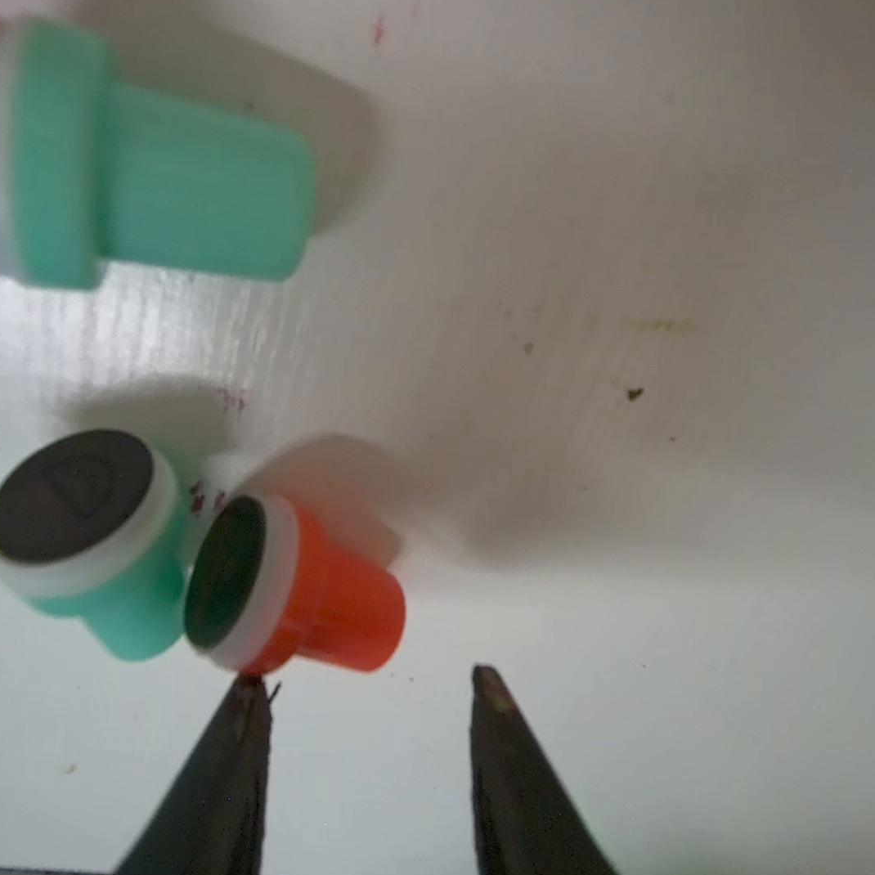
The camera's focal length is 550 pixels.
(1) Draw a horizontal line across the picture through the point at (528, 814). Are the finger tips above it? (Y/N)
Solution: Y
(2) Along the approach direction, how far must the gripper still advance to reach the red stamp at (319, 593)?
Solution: 0.5 cm
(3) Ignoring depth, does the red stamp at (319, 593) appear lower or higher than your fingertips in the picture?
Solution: Higher
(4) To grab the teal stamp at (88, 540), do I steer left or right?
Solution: Left
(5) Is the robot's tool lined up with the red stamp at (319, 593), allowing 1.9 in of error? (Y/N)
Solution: Y
